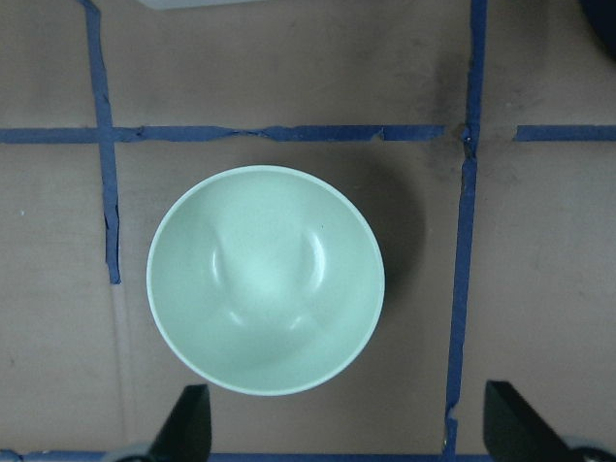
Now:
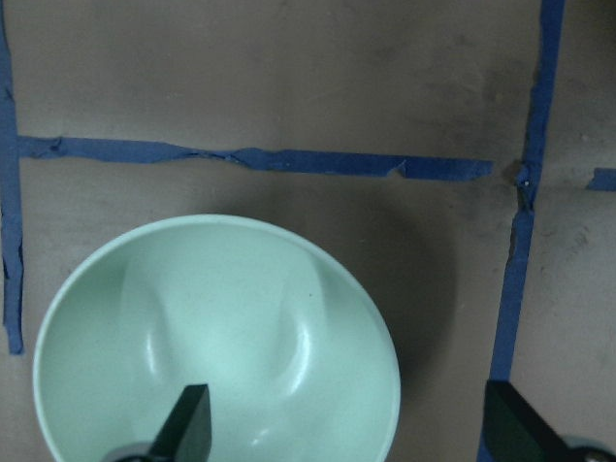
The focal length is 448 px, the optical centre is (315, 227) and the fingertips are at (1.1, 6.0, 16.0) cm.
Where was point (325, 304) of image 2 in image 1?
[333, 231]
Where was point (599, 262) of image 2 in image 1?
[526, 193]
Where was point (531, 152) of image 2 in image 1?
[471, 117]
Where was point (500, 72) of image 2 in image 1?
[444, 63]
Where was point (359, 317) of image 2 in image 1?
[357, 237]
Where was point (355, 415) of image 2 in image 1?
[356, 304]
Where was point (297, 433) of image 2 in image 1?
[318, 323]
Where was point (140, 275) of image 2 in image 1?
[205, 217]
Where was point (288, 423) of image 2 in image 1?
[312, 317]
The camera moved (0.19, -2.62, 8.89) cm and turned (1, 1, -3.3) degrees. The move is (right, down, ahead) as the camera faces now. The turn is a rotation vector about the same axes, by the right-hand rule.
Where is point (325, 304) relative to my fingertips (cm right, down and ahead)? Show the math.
In image 1: (333, 231)
Lens distortion: small
Corrected for the turn = (333, 231) rotated by (-1, -1, 3.3) degrees = (325, 240)
Shift in y = 240 - 304 = -64 px
Pixels from centre = 240 - 227 = 13 px
Depth = (focal length * move down - pixels from centre * move ahead) / shift = (448 * (-2.62) - 13 * 8.89) / (-64) = (-1173.76 - 115.57) / (-64) = -1289.33 / (-64) = 20.1 cm
Right of the camera = (x - centre x) * depth / focal length = (325 - 315) * 20.1 / 448 = 0.4 cm
Down from the camera = (y - centre y) * depth / focal length = (304 - 227) * 20.1 / 448 = 3.5 cm
From the fingertips = (right, down, depth) - fingertips = (0.4, 3.5, 20.1) - (1.1, 6.0, 16.0) = (-0.7, -2.5, 4.1) cm
Between the fingers? no
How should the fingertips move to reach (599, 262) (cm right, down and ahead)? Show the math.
In image 1: (526, 193)
Lens distortion: small
Corrected for the turn = (526, 193) rotated by (-1, -1, 3.3) degrees = (518, 213)
Shift in x = 518 - 599 = -81 px
Pixels from centre = 518 - 315 = 203 px
Depth = (focal length * move right - pixels from centre * move ahead) / shift = (448 * 0.19 - 203 * 8.89) / (-81) = (85.12 - 1804.67) / (-81) = -1719.55 / (-81) = 21.2 cm
Right of the camera = (x - centre x) * depth / focal length = (599 - 315) * 21.2 / 448 = 13.4 cm
Down from the camera = (y - centre y) * depth / focal length = (262 - 227) * 21.2 / 448 = 1.7 cm
From the fingertips = (right, down, depth) - fingertips = (13.4, 1.7, 21.2) - (1.1, 6.0, 16.0) = (12.3, -4.3, 5.2) cm
Between the fingers? no
